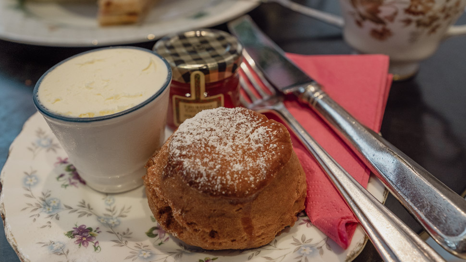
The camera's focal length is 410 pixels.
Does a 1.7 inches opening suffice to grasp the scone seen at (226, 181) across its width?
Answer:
no
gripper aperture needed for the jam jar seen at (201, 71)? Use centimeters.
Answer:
4.7 centimeters
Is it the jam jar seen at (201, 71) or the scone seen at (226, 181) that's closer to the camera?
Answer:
the scone
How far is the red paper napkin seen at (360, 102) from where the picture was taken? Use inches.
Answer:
9.1 inches
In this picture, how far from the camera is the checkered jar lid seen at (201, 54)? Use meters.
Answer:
0.215 meters
